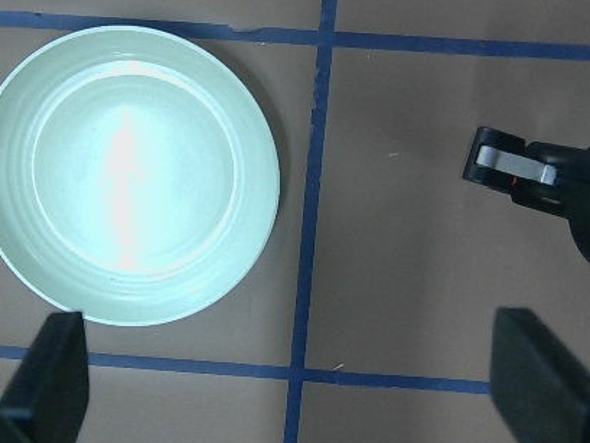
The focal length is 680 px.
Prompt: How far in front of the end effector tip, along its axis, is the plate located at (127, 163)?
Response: Around 293 millimetres forward.

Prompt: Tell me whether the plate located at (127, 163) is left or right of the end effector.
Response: That's left.

